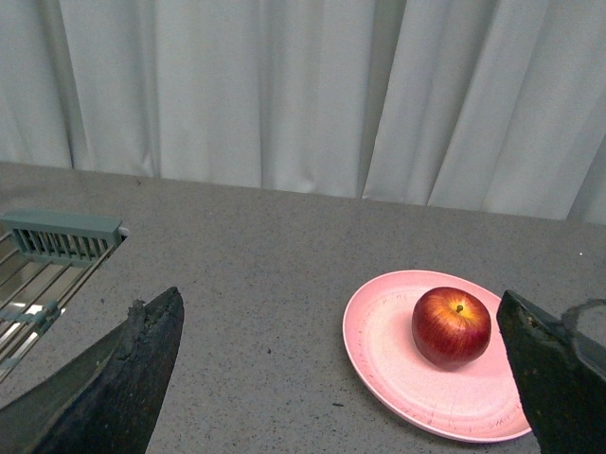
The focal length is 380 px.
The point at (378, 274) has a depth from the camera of 55.1 cm.
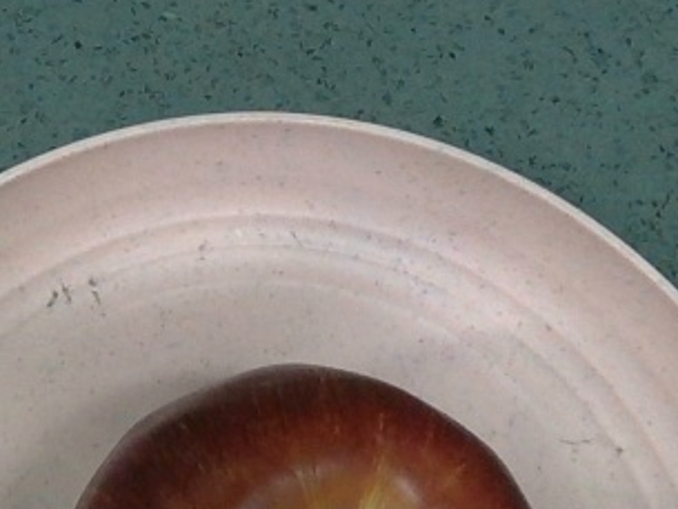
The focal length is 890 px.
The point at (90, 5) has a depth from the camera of 25.2 cm.
